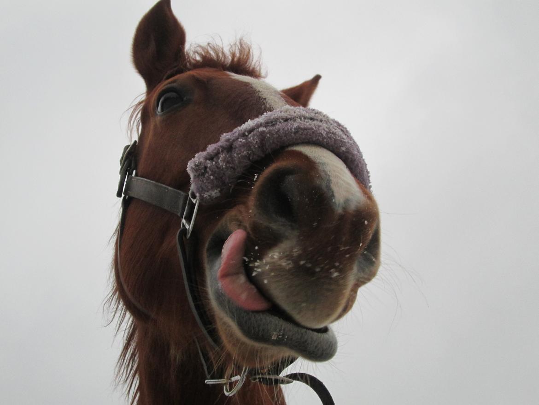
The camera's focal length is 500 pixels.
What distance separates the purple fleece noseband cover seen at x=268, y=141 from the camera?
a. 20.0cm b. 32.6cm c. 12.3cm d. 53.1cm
d
